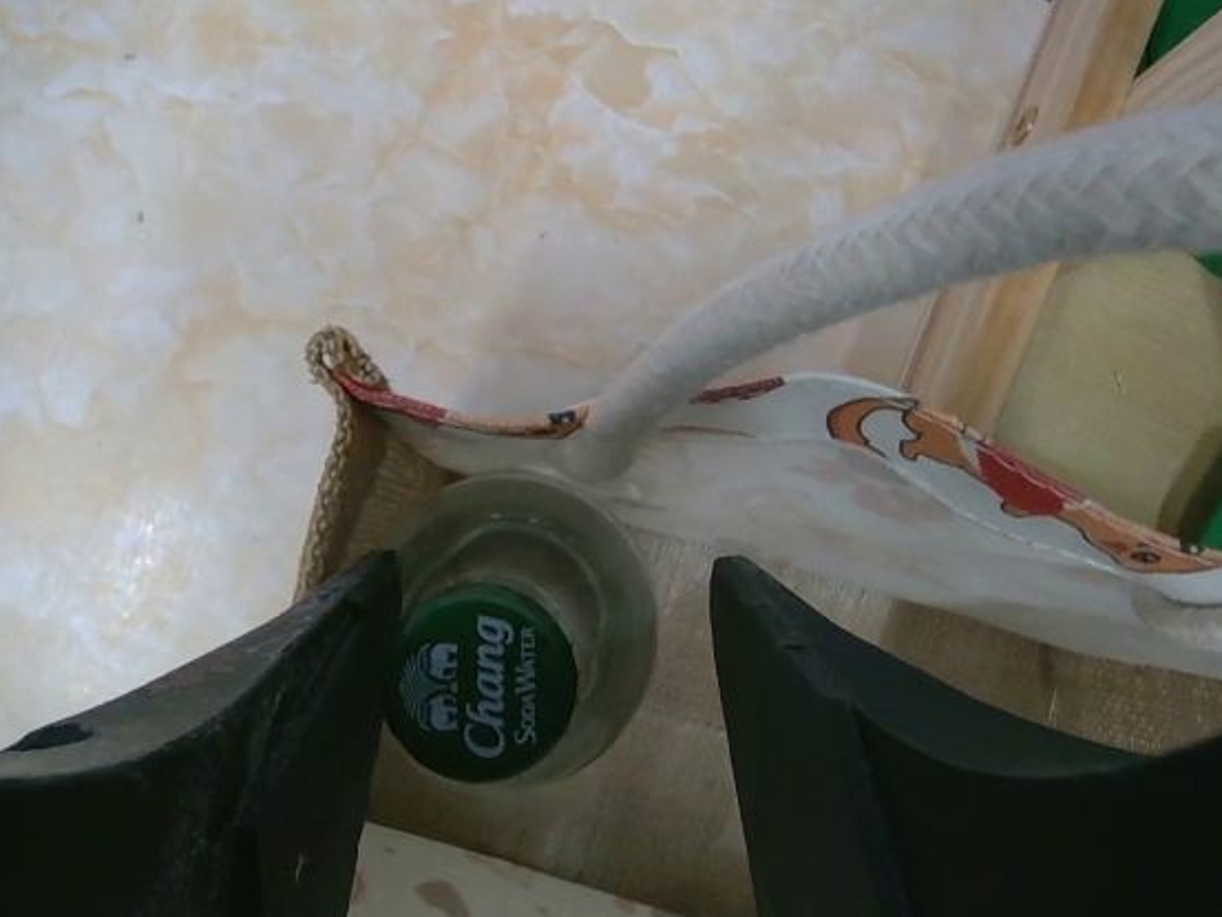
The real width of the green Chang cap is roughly 0.024 m.
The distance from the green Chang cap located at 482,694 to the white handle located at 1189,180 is 0.093 m.
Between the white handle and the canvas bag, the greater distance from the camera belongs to the canvas bag.
